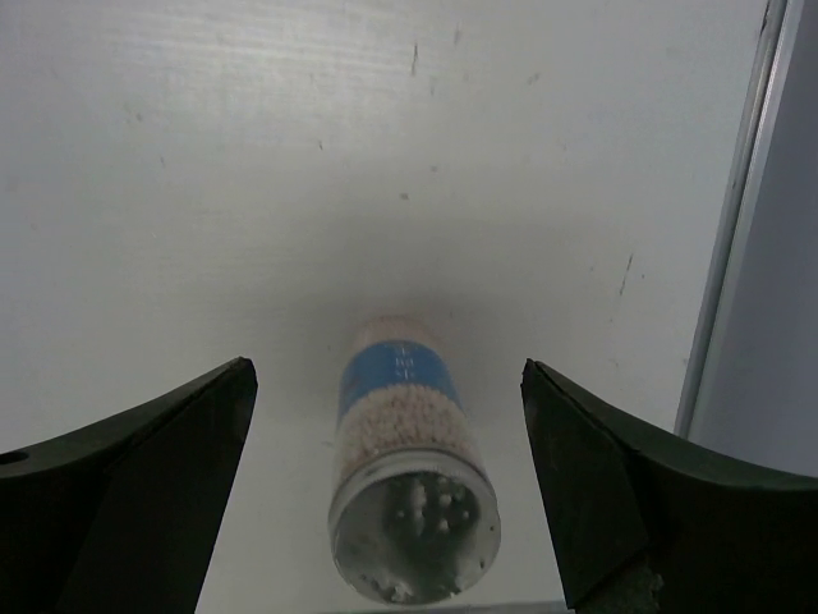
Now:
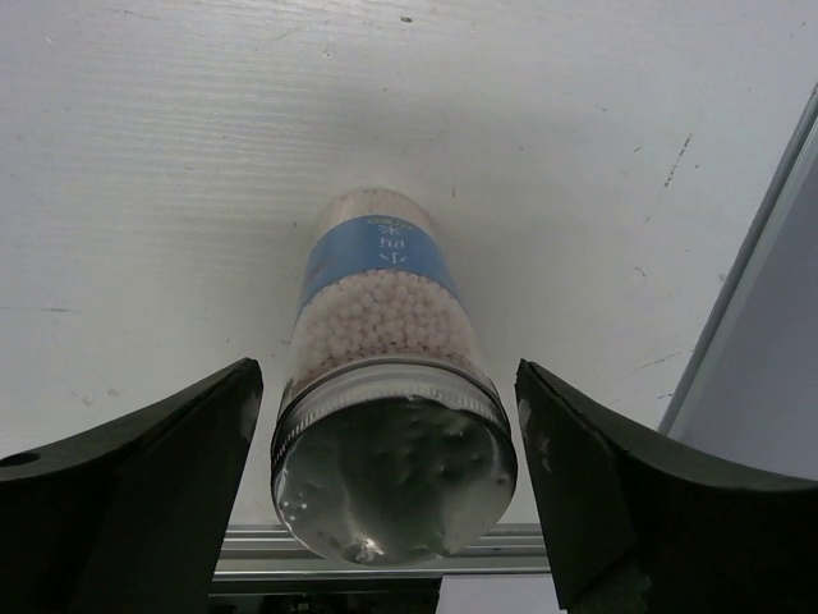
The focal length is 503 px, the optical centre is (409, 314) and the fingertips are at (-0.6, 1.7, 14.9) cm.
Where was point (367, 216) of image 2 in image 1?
[384, 341]
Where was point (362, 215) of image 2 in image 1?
[380, 340]
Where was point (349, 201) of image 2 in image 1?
[370, 327]
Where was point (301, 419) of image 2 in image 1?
[348, 495]
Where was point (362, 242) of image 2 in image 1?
[382, 363]
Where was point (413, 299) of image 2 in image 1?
[421, 404]
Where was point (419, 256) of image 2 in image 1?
[425, 370]
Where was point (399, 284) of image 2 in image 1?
[410, 393]
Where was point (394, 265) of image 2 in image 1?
[406, 380]
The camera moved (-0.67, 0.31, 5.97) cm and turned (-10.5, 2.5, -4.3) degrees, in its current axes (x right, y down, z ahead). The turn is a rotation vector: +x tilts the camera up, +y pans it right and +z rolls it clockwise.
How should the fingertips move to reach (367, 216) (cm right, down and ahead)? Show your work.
Match in image 1: (384, 341)
Lens distortion: small
Corrected for the turn = (384, 341) rotated by (10.5, -2.5, 4.3) degrees = (363, 246)
Shift in y = 246 - 216 = 30 px
Pixels from centre = 246 - 314 = -68 px
Depth = (focal length · move down - pixels from centre · move ahead) / shift = (503 · 0.31 - (-68) · 5.97) / 30 = (155.93 - (-405.96)) / 30 = 561.89 / 30 = 18.7 cm
Right of the camera = (x - centre x) · depth / focal length = (367 - 409) · 18.7 / 503 = -1.6 cm
Down from the camera = (y - centre y) · depth / focal length = (216 - 314) · 18.7 / 503 = -3.6 cm
Offset = (right, down, depth) - fingertips = (-1.6, -3.6, 18.7) - (-0.6, 1.7, 14.9) = (-1.0, -5.3, 3.8) cm
Between the fingers? no
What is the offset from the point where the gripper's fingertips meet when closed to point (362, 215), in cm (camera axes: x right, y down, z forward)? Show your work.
Match in image 1: (380, 340)
Lens distortion: small
Corrected for the turn = (380, 340) rotated by (10.5, -2.5, 4.3) degrees = (359, 244)
Shift in y = 244 - 215 = 29 px
Pixels from centre = 244 - 314 = -70 px
Depth = (focal length · move down - pixels from centre · move ahead) / shift = (503 · 0.31 - (-70) · 5.97) / 29 = (155.93 - (-417.9)) / 29 = 573.83 / 29 = 19.8 cm
Right of the camera = (x - centre x) · depth / focal length = (362 - 409) · 19.8 / 503 = -1.9 cm
Down from the camera = (y - centre y) · depth / focal length = (215 - 314) · 19.8 / 503 = -3.9 cm
Offset = (right, down, depth) - fingertips = (-1.9, -3.9, 19.8) - (-0.6, 1.7, 14.9) = (-1.3, -5.6, 4.9) cm
Between the fingers? no
